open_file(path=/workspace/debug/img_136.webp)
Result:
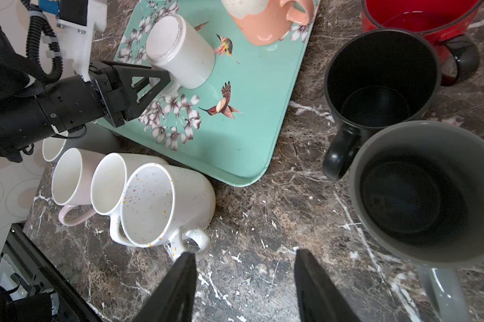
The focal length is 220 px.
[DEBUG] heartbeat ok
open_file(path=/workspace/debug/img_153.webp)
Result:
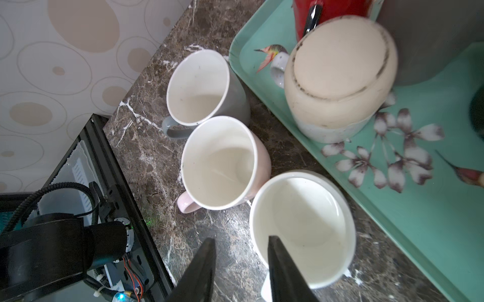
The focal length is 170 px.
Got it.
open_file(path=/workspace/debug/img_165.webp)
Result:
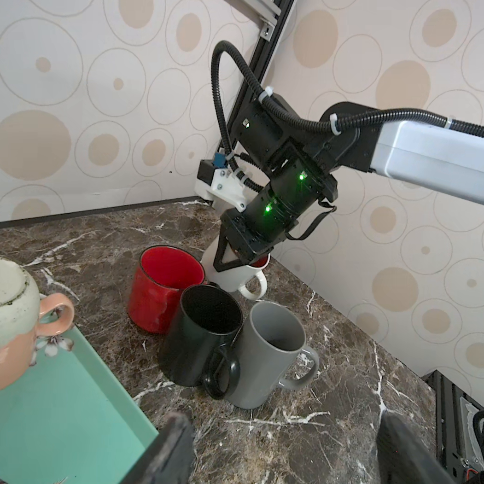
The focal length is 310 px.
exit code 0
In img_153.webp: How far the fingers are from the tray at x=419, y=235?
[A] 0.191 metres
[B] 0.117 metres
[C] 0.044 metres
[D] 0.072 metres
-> [A] 0.191 metres
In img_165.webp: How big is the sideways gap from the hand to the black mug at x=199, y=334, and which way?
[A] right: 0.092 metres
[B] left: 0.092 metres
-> [B] left: 0.092 metres
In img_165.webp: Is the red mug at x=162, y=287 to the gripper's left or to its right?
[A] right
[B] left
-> [B] left
